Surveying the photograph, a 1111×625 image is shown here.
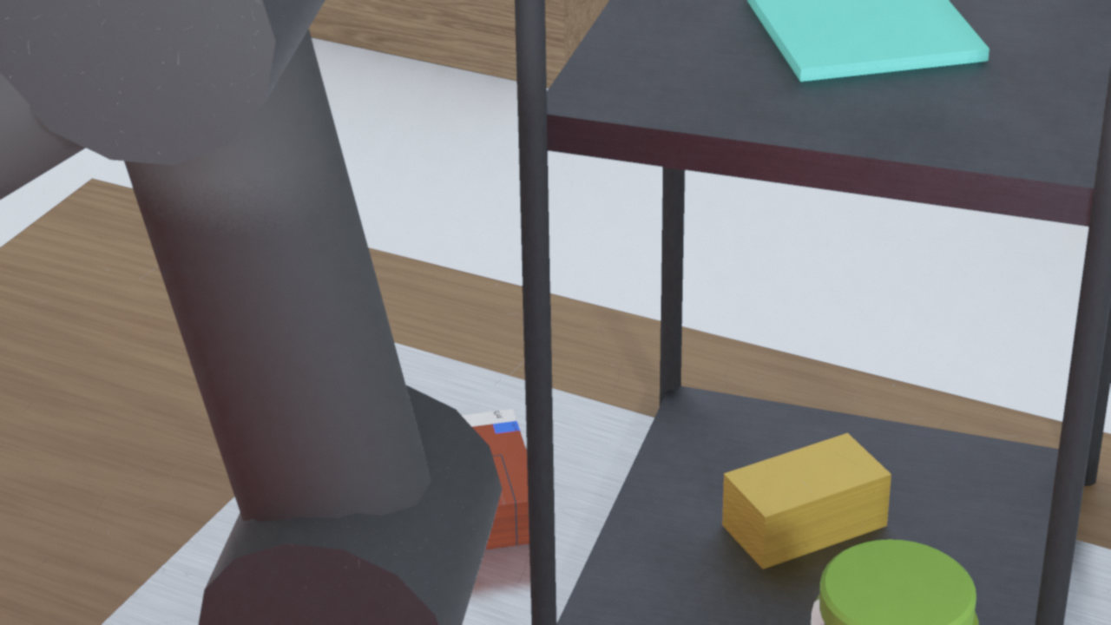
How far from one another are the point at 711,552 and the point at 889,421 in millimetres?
158

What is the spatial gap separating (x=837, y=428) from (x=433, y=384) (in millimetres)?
245

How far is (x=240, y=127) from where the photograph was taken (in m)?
0.76

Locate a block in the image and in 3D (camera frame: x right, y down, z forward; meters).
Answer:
(805, 500), at (0.130, 0.097, 1.148)

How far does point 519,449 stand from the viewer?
1.23m

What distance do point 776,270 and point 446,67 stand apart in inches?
27.36

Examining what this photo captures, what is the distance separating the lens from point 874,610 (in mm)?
935

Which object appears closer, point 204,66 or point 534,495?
point 204,66

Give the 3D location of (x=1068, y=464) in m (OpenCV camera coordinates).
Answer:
(0.219, 0.065, 0.946)

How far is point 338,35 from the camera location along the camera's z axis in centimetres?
319.3

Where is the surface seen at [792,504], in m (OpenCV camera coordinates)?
(0.122, 0.099, 1.145)

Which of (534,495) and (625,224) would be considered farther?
(625,224)

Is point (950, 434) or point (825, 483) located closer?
point (825, 483)

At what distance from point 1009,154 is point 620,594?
1.148 ft

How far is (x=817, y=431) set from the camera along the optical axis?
1.26 m

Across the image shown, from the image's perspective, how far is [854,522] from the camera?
1.17 m

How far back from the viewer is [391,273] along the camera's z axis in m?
1.44

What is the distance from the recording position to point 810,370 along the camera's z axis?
4.396 ft
